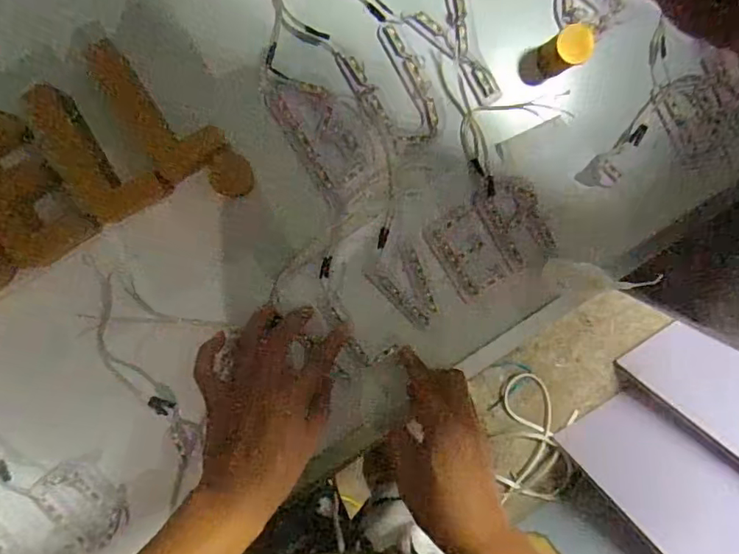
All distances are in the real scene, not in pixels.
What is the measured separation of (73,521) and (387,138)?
0.433 metres

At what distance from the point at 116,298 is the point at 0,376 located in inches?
4.54

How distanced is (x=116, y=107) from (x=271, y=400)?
0.273 metres

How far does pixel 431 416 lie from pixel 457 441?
0.028 metres

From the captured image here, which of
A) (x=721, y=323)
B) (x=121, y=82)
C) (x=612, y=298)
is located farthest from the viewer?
(x=612, y=298)

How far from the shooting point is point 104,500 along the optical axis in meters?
0.466

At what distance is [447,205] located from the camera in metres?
0.486

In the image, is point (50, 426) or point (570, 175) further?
point (570, 175)

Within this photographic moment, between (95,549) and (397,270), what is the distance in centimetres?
36.0

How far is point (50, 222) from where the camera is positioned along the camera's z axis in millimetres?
446

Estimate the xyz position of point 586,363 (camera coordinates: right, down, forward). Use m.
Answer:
(0.540, 0.215, 1.330)

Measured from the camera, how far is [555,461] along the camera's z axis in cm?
133.8

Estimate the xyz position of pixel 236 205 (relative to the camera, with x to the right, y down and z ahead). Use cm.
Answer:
(-11.6, -6.2, 46.5)

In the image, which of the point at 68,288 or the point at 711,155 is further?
the point at 711,155

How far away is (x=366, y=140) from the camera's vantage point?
1.544 feet

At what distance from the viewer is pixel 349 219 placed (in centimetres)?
47.7

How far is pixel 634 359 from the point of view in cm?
136.6

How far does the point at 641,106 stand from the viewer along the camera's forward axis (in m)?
0.506

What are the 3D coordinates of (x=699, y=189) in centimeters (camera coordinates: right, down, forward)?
(33.0, -8.7, 53.4)

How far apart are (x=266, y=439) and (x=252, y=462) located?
1.9cm

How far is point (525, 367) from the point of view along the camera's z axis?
4.307 ft

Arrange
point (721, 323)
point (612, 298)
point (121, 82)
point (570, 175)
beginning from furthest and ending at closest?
point (612, 298) > point (721, 323) > point (570, 175) > point (121, 82)
